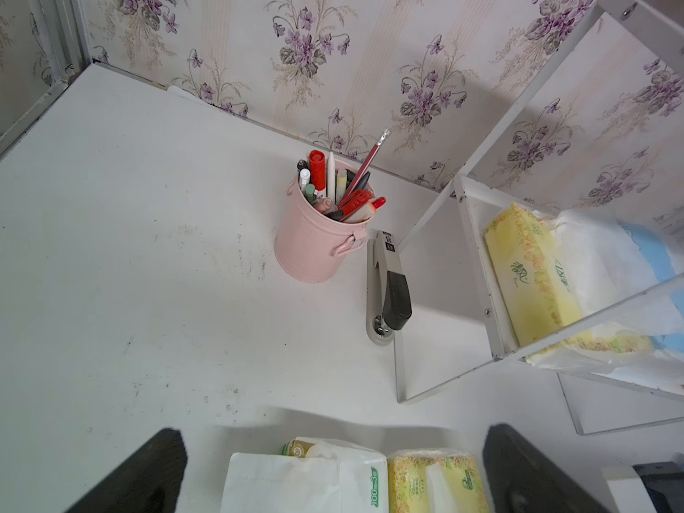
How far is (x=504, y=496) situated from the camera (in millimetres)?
87

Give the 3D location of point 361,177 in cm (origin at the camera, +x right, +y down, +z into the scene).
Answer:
(2.1, -8.4, 36.0)

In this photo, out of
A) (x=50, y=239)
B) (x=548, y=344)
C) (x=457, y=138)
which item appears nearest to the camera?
(x=548, y=344)

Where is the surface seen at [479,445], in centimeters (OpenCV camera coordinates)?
(16.4, 21.1, 37.5)

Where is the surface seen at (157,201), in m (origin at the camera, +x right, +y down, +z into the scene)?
(-0.226, -0.062, 0.383)

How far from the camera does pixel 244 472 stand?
244 mm

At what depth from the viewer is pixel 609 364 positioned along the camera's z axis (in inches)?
9.05

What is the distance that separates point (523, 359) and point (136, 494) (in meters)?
0.26

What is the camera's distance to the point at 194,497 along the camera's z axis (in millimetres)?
254

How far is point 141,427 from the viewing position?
26.5 cm

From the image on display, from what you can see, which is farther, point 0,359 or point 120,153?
point 120,153

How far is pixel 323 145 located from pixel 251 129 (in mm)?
138

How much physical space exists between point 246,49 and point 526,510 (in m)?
0.56

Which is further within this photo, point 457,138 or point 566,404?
point 457,138

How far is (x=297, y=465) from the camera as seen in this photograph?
0.830ft

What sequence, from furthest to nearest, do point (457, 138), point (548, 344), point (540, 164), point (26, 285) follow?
point (540, 164)
point (457, 138)
point (26, 285)
point (548, 344)

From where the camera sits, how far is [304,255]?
14.39 inches

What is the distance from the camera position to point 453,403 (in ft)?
1.28

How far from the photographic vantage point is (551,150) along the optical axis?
0.61m

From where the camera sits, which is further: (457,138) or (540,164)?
(540,164)

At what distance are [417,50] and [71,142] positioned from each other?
0.48m

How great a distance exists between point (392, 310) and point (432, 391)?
0.293ft

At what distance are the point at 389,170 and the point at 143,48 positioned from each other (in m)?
0.44
